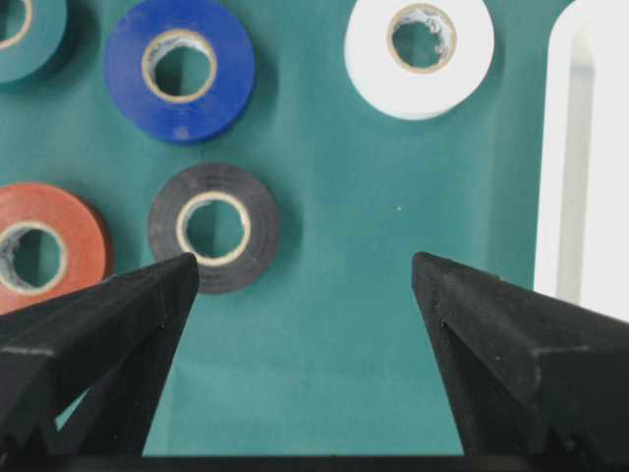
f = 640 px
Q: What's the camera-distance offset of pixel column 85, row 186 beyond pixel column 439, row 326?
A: 19.2 cm
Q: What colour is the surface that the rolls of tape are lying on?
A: The surface is dark green, leaning towards teal.
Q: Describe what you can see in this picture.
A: Several rolls of tape in different colours lie on a flat surface beneath two dark gripper fingers, with a white object at the right edge.
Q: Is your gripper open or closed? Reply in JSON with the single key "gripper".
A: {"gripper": "open"}
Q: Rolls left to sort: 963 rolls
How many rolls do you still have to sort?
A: 963 rolls
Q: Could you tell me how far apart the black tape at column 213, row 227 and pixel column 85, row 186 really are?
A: 7.0 cm
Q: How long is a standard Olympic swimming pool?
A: A standard Olympic swimming pool is 50 metres long.
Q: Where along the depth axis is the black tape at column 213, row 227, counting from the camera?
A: 33.4 cm
